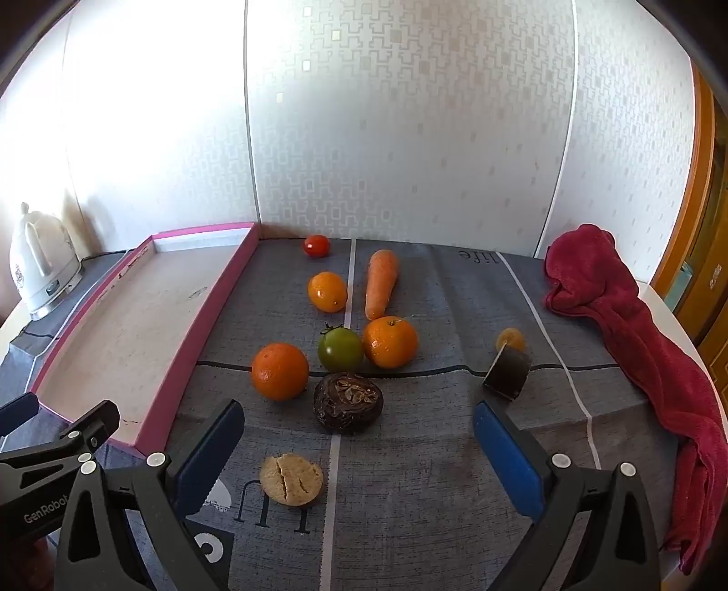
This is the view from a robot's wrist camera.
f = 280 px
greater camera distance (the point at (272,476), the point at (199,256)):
the point at (199,256)
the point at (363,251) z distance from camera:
13.0 inches
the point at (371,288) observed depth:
9.7 inches
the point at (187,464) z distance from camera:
2.4 inches
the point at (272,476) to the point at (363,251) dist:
10.5 inches
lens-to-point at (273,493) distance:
4.6 inches
